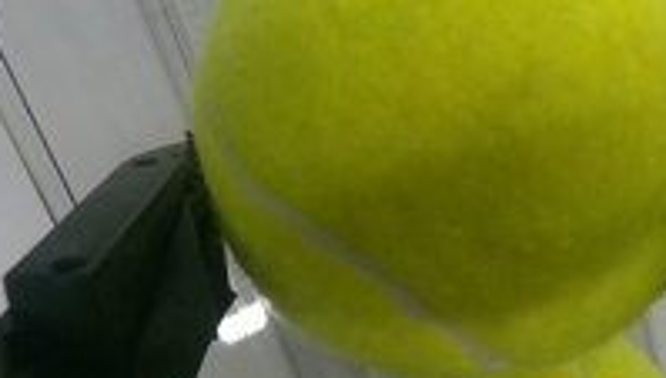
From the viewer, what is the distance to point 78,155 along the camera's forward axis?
6.88 inches

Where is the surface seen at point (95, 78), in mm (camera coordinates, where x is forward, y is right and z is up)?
(170, -52, 24)

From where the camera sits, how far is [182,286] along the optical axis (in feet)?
0.304

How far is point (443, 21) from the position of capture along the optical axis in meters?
0.065

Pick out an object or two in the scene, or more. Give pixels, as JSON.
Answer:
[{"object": "held ball", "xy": [466, 102]}]

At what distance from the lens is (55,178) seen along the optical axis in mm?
176

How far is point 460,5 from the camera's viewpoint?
64mm

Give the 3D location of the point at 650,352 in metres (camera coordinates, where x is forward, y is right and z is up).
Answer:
(0.185, 0.086, -0.044)

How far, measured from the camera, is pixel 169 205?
0.301 feet

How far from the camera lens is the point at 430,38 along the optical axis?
0.065 meters

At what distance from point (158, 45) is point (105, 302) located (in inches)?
4.15

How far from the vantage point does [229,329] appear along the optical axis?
185 millimetres
